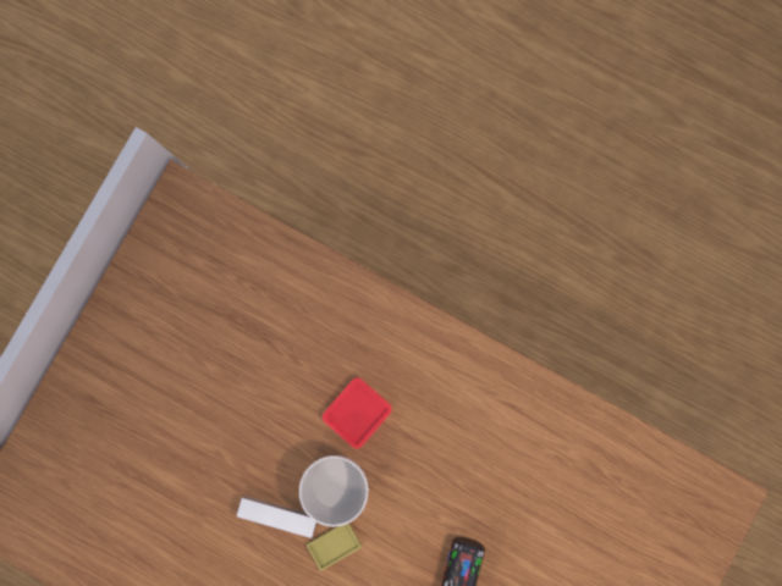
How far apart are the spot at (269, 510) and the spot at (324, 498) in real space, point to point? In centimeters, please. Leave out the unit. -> 8.8
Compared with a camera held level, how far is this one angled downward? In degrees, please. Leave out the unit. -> 86
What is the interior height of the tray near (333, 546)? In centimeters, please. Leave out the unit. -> 0.8
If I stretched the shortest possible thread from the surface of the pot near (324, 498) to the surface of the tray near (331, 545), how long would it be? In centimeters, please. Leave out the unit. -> 1.7
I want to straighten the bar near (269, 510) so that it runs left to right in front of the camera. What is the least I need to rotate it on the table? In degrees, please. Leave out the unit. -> 16
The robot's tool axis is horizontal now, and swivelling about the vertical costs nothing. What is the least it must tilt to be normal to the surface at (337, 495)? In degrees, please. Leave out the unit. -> 90
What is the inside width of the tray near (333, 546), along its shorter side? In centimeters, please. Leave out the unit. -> 4.0
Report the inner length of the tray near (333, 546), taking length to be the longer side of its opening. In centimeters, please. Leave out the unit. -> 6.8
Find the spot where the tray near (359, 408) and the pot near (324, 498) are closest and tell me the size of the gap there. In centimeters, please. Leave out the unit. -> 1.9
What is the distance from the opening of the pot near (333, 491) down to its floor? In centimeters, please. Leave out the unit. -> 5.9
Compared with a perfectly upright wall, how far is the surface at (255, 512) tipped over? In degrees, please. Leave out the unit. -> 90
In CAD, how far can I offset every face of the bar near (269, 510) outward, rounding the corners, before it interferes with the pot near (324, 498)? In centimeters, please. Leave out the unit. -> 1.4
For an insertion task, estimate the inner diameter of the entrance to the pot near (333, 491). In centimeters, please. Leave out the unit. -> 10.0
